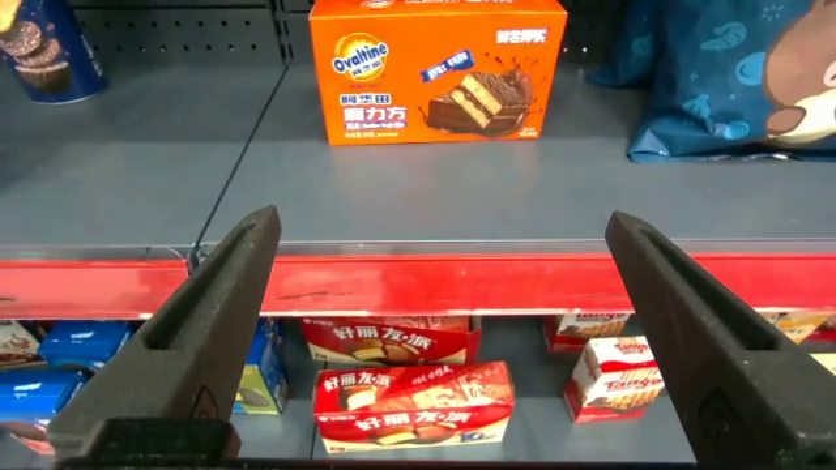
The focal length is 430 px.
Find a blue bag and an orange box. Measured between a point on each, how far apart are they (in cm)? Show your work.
Blue bag: at (745, 84), depth: about 29.4 cm
Orange box: at (436, 65), depth: about 31.3 cm
Gap across the image: about 20.9 cm
Depth gap = 31.3 - 29.4 = 1.9 cm
Distance = sqrt(gap across the image^2 + depth gap^2) = sqrt(20.9^2 + 1.9^2) = 21.0 cm
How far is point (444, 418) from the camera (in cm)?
50.9
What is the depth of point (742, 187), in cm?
31.3
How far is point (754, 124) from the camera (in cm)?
30.2
